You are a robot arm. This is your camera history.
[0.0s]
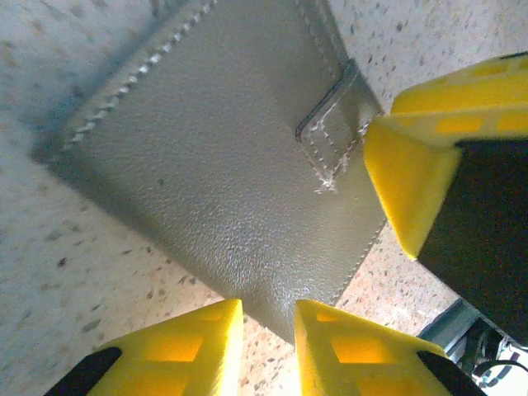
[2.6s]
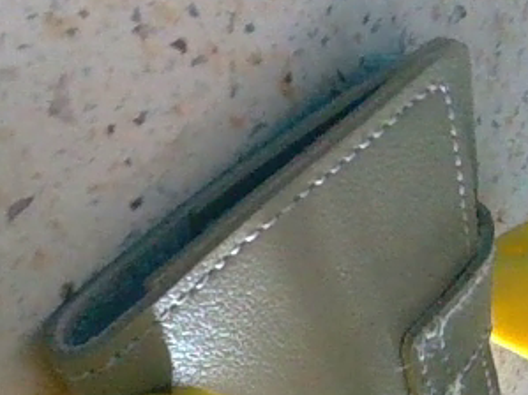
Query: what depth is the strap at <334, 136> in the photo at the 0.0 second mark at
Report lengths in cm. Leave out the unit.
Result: 11.8
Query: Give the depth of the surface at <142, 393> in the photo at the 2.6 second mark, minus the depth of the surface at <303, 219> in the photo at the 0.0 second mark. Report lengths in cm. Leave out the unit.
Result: -3.6
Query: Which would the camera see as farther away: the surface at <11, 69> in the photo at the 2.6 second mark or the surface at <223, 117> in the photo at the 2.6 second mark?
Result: surface at <223, 117> in the photo at the 2.6 second mark
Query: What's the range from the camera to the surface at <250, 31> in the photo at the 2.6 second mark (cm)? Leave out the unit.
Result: 9.9
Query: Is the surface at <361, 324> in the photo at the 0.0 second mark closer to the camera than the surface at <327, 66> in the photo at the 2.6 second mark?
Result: Yes.
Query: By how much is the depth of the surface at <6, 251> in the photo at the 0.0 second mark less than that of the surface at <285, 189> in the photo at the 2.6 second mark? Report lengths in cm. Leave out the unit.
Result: 2.3
